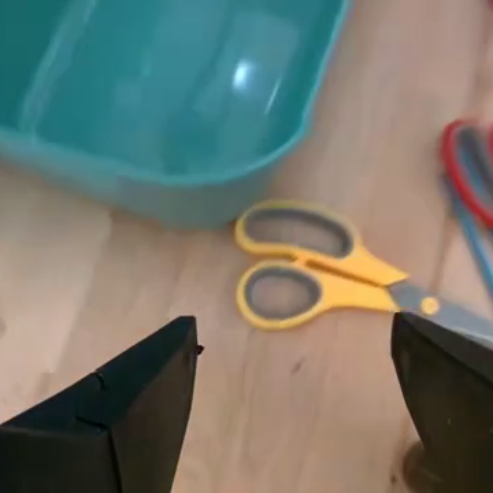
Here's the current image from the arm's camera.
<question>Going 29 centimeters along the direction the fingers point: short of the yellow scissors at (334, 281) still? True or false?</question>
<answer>false</answer>
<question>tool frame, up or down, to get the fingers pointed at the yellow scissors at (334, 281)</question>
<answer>It's down.</answer>
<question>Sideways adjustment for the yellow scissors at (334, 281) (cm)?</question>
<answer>Just about 3.6 centimeters to the right.</answer>
